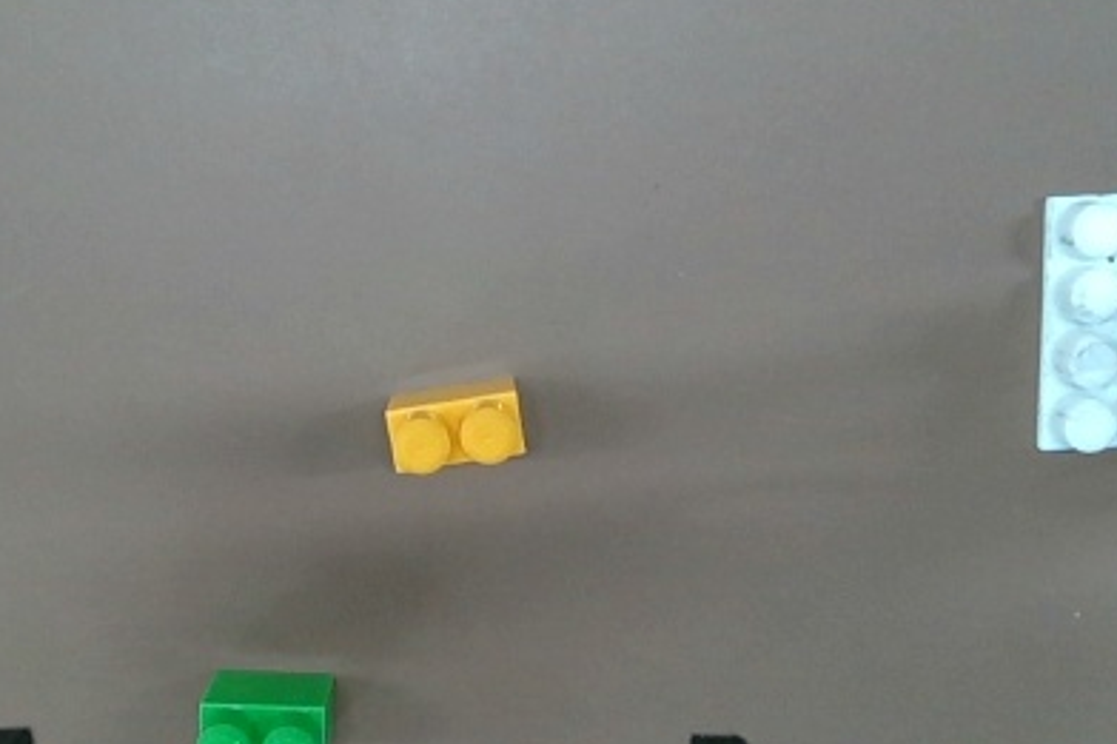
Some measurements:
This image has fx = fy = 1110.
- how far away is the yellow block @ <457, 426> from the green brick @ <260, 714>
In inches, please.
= 6.9
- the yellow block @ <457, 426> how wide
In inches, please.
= 1.4
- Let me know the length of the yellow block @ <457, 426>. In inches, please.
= 2.4
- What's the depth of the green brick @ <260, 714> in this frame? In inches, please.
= 21.3
